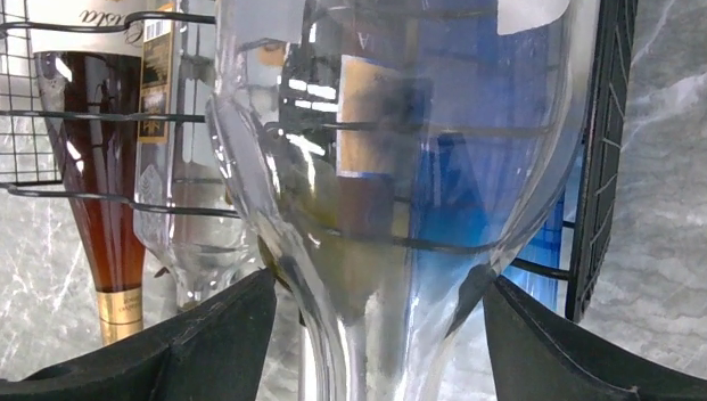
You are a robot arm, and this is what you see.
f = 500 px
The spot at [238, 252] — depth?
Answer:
29.1 cm.
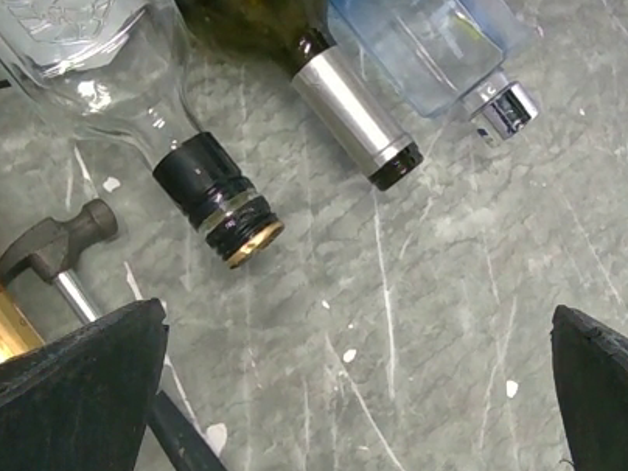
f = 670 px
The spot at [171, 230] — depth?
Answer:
32.7 cm.
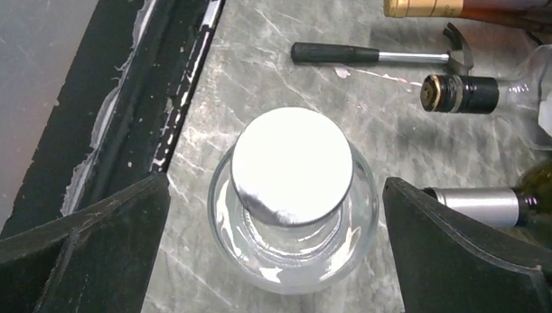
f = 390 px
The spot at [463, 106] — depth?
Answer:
28.6 cm.
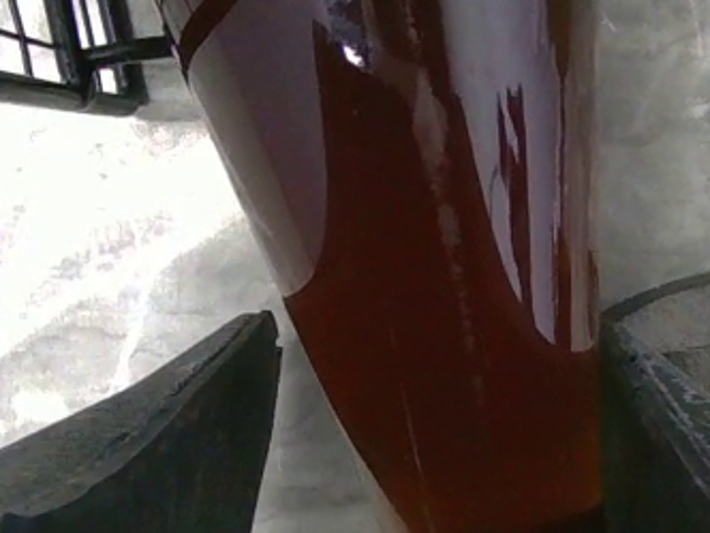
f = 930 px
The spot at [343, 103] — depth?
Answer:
9.7 cm.
